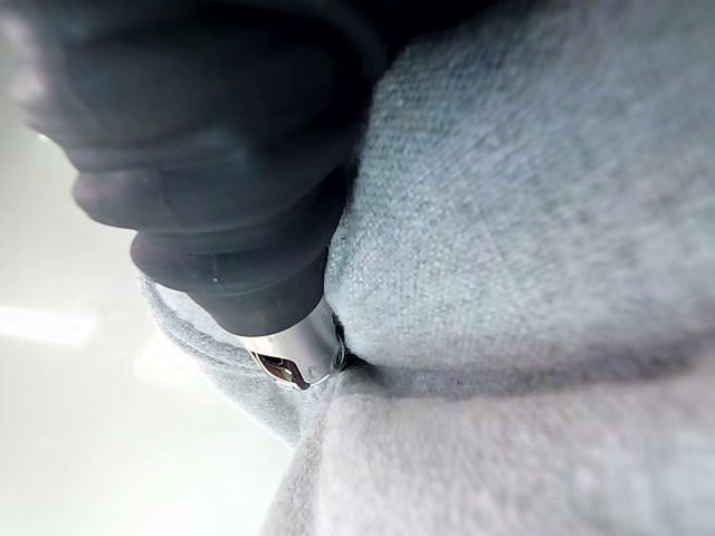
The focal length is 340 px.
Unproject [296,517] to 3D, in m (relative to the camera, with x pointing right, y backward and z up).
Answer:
(-0.012, -0.080, -0.056)

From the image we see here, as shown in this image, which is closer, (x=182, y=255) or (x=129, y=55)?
(x=129, y=55)

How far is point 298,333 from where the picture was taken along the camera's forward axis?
8.1 cm

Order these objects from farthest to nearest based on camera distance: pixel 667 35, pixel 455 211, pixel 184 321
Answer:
pixel 184 321
pixel 455 211
pixel 667 35

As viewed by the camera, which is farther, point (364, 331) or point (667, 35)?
point (364, 331)

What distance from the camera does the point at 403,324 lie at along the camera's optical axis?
0.237ft

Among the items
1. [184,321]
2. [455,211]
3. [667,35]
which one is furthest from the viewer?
[184,321]

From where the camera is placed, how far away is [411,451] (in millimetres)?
67

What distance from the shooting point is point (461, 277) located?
6.3 centimetres

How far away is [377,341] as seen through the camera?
0.250 feet

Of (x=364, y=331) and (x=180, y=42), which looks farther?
(x=364, y=331)

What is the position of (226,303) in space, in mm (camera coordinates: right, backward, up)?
(-25, -70, -4)

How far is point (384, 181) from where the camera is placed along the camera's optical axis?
0.063 m

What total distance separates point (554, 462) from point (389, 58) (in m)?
0.065

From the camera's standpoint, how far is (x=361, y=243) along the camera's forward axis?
68mm

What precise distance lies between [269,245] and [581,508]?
2.39 inches

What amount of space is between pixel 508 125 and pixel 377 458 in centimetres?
6.7

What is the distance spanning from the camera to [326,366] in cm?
9.3

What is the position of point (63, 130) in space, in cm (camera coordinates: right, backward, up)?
(-3.9, -4.6, 2.1)

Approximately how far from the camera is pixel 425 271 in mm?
66

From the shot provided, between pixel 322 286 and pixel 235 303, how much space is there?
19mm
